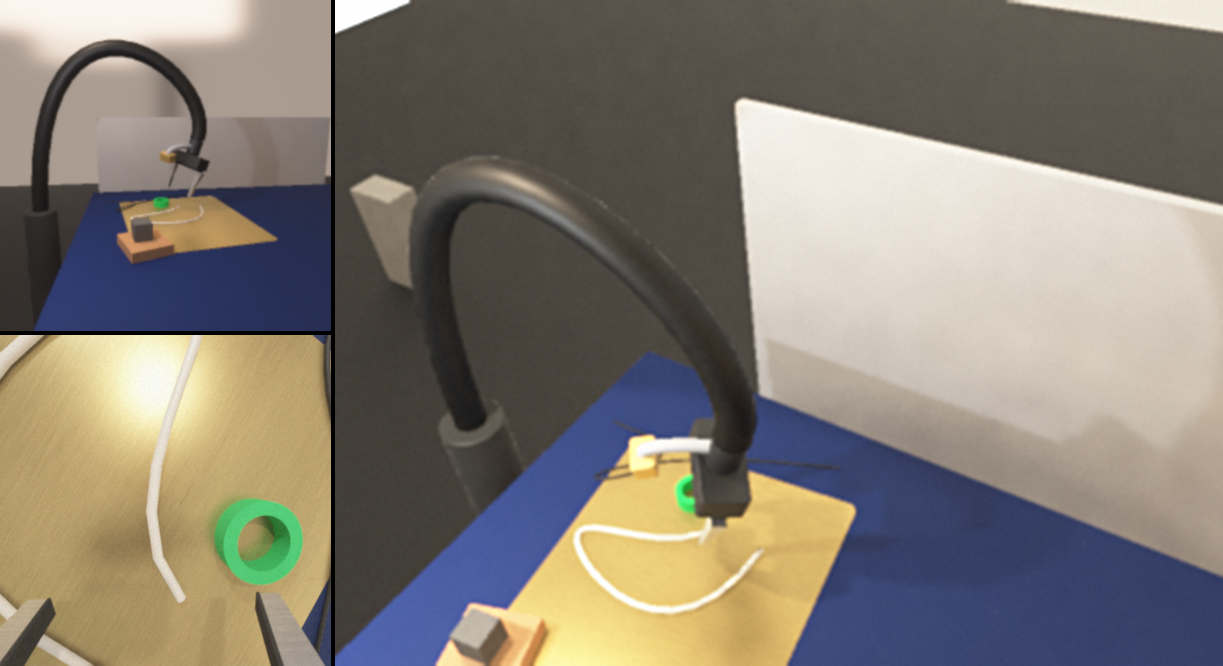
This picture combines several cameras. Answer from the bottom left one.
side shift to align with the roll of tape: Right: 7 cm
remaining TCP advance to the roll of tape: 6 cm
